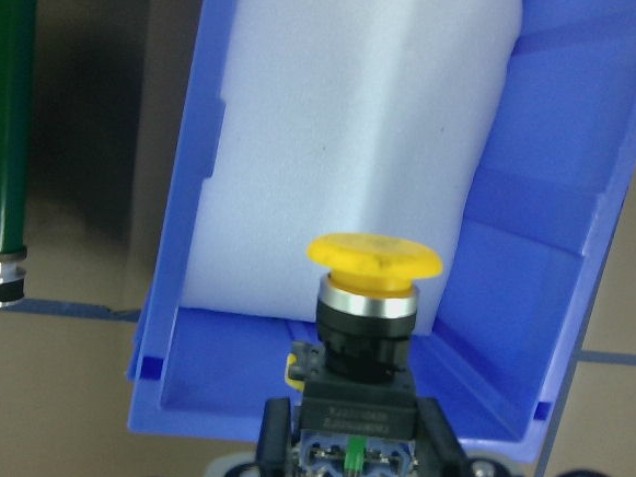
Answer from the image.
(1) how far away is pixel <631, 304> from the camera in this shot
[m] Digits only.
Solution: 0.43
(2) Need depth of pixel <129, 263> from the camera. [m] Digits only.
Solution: 0.33
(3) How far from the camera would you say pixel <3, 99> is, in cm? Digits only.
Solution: 24
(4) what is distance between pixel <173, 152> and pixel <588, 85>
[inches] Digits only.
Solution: 9
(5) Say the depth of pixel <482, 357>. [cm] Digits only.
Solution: 30
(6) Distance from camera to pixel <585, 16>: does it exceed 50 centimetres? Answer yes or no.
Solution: no
